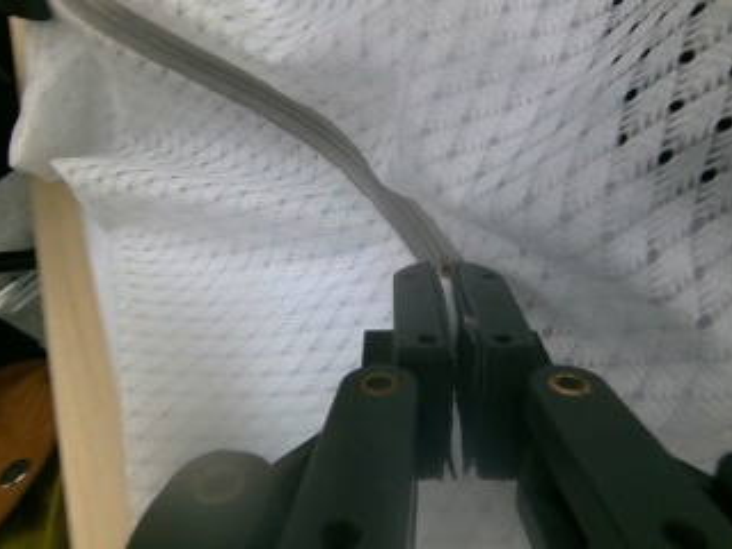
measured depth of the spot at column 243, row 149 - 18 cm
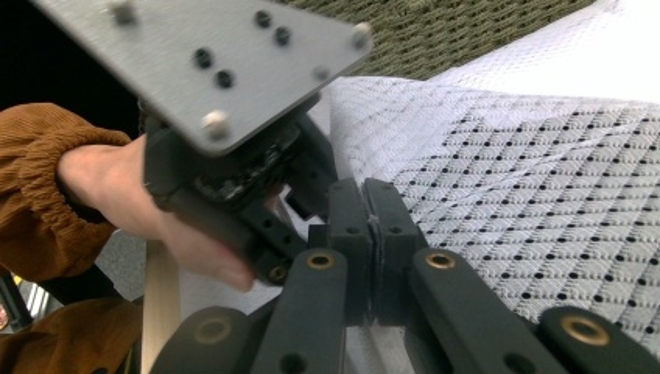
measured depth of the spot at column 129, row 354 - 31 cm
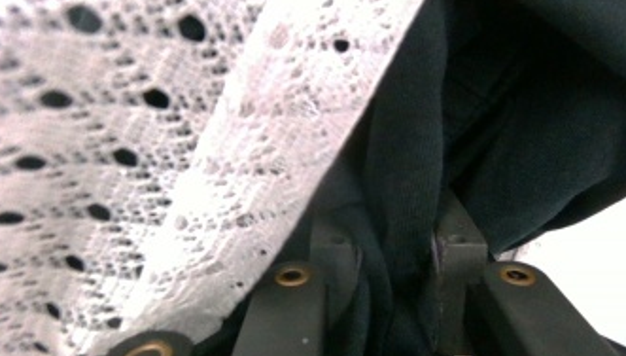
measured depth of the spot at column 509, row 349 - 5 cm
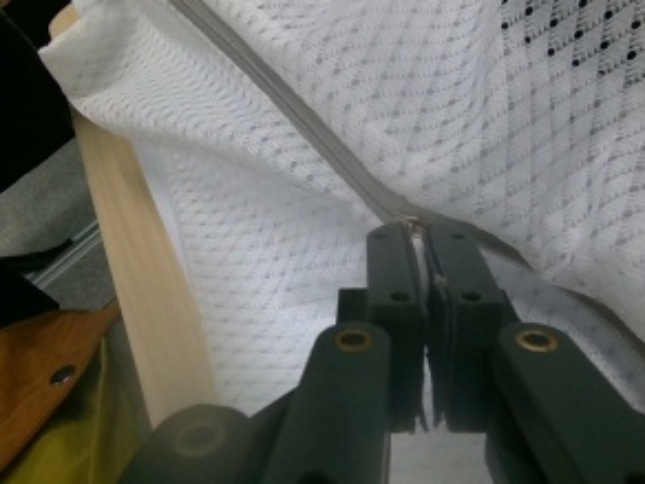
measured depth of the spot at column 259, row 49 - 17 cm
